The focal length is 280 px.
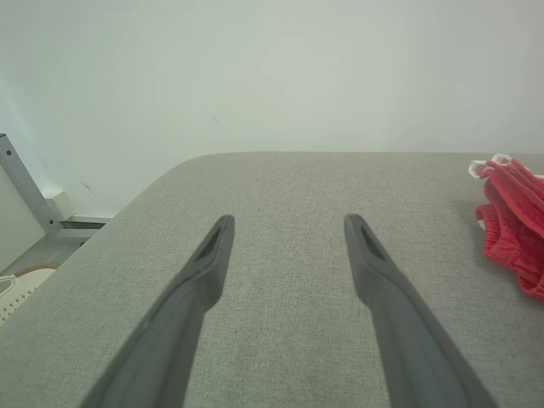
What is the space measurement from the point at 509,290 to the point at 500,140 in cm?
51.9

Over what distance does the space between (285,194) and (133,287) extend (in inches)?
7.82

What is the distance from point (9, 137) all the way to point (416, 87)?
1.13 m

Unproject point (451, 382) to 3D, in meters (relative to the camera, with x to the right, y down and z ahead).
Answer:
(0.035, 0.035, 0.048)

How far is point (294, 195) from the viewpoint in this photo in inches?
13.66

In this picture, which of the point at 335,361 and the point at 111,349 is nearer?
the point at 335,361

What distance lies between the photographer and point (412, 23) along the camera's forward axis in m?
0.50

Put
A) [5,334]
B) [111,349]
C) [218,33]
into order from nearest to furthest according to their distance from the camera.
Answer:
[111,349] < [5,334] < [218,33]

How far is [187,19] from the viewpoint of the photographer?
0.58 m

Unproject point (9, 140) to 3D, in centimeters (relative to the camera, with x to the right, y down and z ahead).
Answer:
(-79.9, -19.3, 83.9)

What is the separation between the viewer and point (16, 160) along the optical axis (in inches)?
33.71

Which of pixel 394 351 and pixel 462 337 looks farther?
pixel 462 337

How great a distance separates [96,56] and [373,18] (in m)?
0.62

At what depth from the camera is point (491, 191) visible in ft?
0.77

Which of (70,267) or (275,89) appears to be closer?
(70,267)

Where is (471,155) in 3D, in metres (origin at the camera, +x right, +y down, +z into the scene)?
(0.318, -0.078, 0.416)

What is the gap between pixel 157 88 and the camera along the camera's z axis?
66.5 cm

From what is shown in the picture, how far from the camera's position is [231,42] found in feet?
1.91

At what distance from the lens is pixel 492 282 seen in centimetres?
20.6

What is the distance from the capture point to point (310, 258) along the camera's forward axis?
25.5 centimetres

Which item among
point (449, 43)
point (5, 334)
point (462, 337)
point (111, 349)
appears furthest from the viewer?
point (449, 43)

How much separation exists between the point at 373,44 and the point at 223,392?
60.9cm

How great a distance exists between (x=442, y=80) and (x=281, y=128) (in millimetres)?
348
